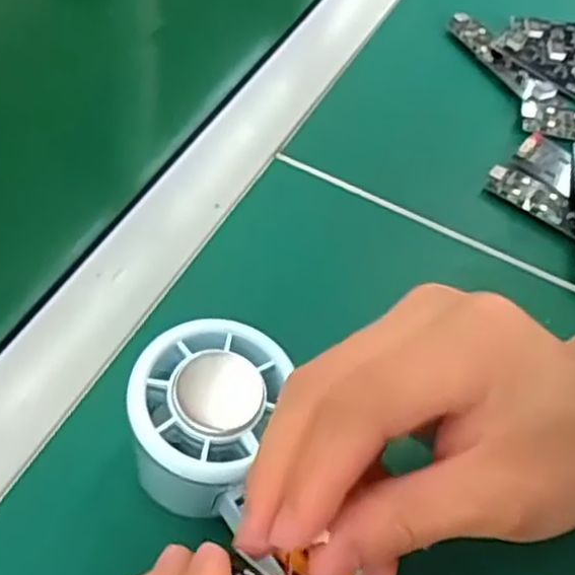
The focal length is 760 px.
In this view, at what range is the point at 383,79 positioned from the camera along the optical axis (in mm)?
465

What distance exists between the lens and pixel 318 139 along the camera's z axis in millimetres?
413

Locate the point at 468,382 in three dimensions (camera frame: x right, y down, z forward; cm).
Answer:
(4.8, 2.6, 20.4)

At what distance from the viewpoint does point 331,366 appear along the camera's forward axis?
215 millimetres

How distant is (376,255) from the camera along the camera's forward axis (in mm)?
376

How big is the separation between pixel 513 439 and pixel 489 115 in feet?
0.95

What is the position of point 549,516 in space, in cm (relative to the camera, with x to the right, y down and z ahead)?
(7.7, 6.7, 22.1)

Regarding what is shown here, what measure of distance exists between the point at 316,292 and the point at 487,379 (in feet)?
0.52

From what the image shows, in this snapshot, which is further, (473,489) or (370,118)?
(370,118)

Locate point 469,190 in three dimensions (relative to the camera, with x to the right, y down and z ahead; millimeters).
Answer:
(96, -51, 410)

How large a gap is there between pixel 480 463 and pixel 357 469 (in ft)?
0.12

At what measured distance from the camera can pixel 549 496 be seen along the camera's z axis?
0.710 ft

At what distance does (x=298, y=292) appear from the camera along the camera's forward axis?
1.166 ft

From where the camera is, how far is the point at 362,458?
19.8 centimetres

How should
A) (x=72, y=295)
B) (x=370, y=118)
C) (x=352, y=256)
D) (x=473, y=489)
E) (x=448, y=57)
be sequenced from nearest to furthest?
(x=473, y=489) → (x=72, y=295) → (x=352, y=256) → (x=370, y=118) → (x=448, y=57)

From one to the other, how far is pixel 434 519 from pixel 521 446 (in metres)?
0.03

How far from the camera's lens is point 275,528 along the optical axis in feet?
0.67

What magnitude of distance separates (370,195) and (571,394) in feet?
0.67

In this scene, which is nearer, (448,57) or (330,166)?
(330,166)

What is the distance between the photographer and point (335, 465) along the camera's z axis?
0.652 feet

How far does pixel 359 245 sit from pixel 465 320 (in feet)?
0.56

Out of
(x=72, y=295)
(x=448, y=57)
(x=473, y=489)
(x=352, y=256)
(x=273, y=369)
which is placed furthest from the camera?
(x=448, y=57)
